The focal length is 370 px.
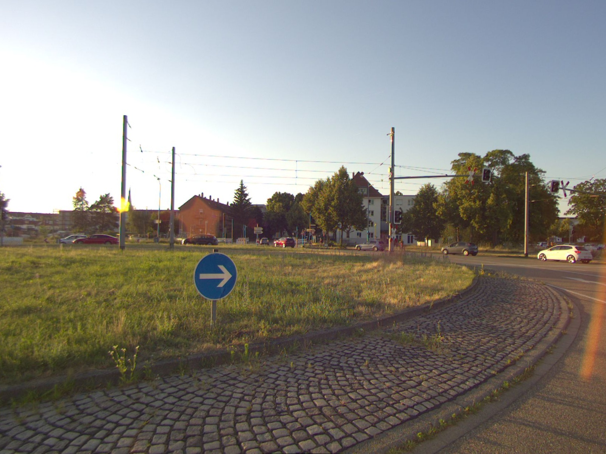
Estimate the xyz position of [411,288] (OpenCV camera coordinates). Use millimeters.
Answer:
(2503, 1348, 8546)

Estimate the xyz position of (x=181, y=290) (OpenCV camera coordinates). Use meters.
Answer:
(-2.22, 1.12, 6.85)

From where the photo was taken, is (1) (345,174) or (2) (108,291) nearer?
(2) (108,291)

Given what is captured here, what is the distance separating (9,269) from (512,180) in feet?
166

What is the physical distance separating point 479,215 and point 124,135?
126 ft

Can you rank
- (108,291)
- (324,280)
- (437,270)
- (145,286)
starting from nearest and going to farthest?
1. (108,291)
2. (145,286)
3. (324,280)
4. (437,270)

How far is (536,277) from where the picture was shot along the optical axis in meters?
13.8

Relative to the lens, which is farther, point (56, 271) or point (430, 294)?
point (56, 271)

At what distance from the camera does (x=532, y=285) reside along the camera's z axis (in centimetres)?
1111

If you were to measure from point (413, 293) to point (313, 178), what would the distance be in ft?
206

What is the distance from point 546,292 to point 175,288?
923 centimetres

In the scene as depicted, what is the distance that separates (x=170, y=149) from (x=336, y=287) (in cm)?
2884

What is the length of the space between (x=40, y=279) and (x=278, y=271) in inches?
229

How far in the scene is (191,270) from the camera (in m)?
4.39

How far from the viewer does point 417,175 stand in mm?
26314

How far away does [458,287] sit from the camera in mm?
9000

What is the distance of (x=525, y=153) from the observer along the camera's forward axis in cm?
5021

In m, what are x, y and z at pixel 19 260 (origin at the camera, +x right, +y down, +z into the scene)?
(-8.45, 0.95, 11.15)

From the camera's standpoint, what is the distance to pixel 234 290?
273 inches

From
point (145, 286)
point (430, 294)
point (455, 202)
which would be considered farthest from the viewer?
point (455, 202)

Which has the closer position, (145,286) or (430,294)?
(145,286)

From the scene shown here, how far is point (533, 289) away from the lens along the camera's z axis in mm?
9950

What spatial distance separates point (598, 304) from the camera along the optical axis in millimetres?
8488
